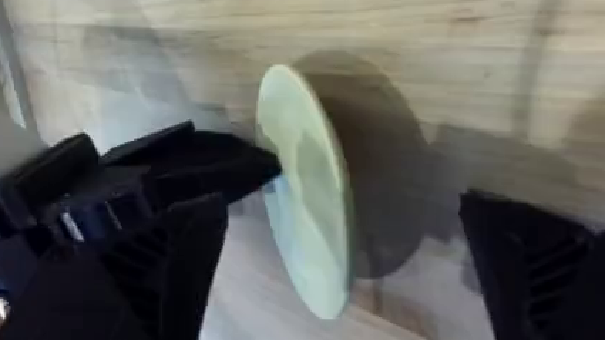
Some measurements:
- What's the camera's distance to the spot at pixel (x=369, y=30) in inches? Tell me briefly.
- Roughly 8.4 in.
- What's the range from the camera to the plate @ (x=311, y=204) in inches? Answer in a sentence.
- I'd say 9.2 in.
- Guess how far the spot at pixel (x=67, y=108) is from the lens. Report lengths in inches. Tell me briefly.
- Looks like 18.2 in.
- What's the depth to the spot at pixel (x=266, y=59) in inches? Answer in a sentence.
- The camera is 10.4 in from the spot at pixel (x=266, y=59).
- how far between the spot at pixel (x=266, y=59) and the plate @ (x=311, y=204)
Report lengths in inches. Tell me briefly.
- Straight line: 3.2 in.
